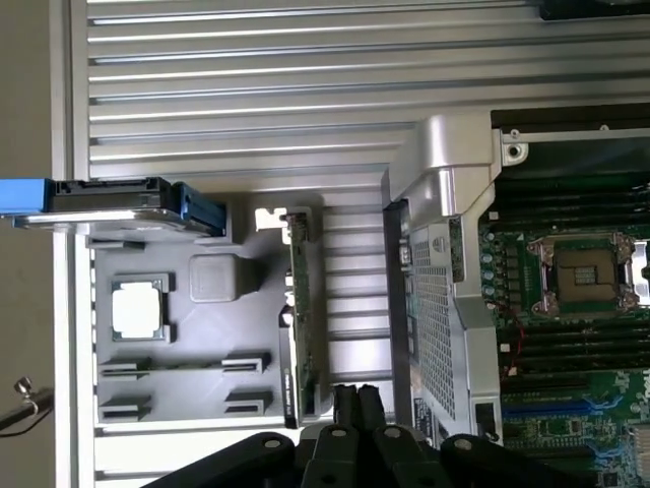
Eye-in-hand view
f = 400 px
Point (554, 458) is 2.0 cm above the table.
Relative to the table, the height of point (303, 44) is 0.0 cm.
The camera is 38.5 cm above the table.
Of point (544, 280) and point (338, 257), point (544, 280) is higher.
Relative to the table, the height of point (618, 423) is 2.1 cm.
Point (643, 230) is 2.2 cm above the table.
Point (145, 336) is 2.2 cm above the table.
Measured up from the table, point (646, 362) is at 2.8 cm.
